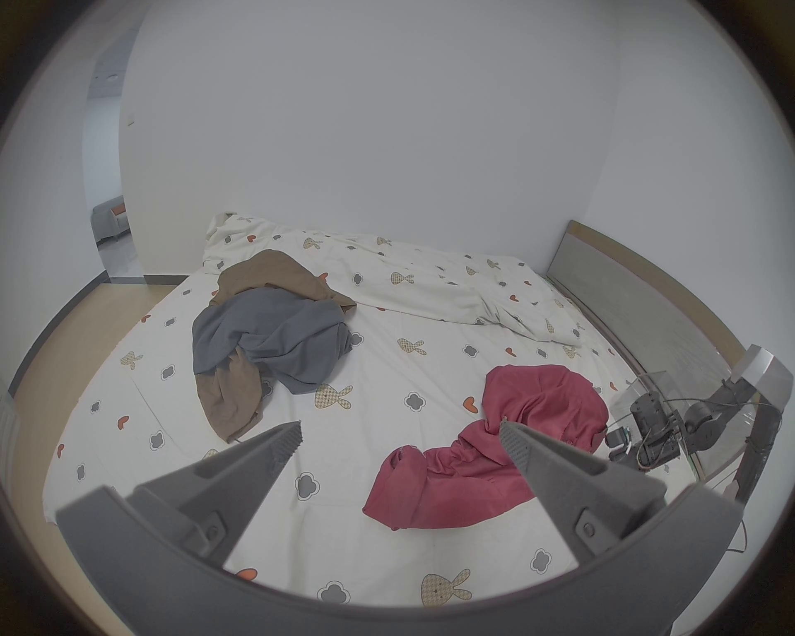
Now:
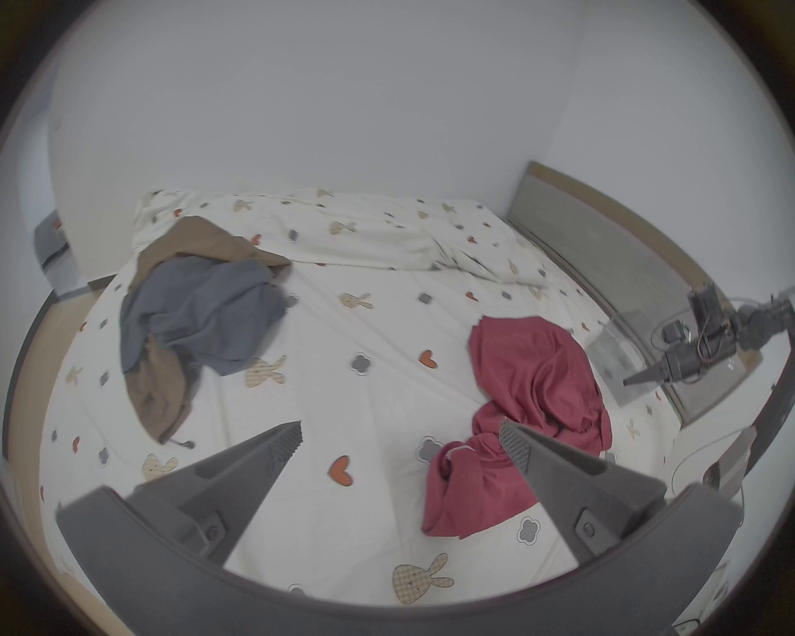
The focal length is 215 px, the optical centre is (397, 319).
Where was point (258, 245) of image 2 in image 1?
[326, 283]
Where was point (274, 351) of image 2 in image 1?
[341, 380]
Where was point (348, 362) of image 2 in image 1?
[404, 399]
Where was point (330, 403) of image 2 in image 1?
[387, 431]
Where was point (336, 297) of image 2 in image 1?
[395, 341]
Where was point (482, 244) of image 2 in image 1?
[522, 302]
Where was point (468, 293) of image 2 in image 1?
[508, 349]
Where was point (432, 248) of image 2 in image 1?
[478, 305]
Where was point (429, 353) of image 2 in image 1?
[471, 399]
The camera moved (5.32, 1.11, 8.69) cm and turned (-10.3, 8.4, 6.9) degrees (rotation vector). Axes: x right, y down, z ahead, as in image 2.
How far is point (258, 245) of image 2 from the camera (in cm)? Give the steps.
Match in image 1: (326, 283)
Lens distortion: too large to triangulate
Depth by eye ≈ 59.7 cm
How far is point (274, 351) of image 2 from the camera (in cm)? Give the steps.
Match in image 1: (341, 380)
Lens distortion: too large to triangulate
Depth by eye ≈ 37.6 cm
